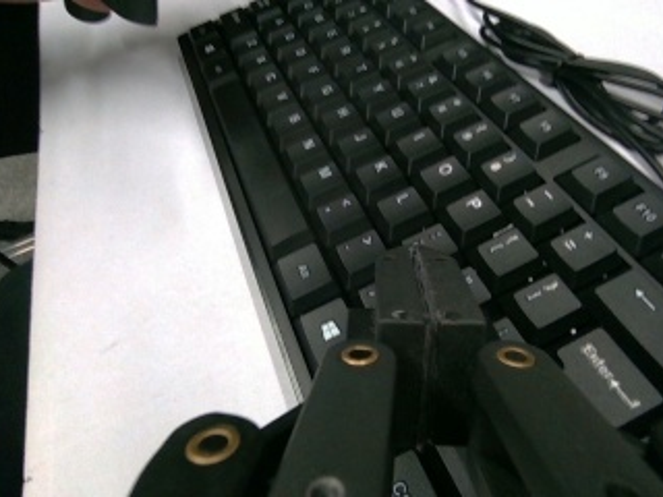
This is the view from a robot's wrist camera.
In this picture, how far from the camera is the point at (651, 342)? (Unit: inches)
4.2 inches
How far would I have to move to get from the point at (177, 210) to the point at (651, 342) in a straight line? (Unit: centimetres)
18.4 centimetres
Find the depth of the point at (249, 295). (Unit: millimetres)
169 millimetres
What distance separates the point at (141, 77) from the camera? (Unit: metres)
0.284 metres
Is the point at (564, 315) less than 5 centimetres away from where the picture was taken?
Nope
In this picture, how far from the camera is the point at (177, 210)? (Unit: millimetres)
207 millimetres
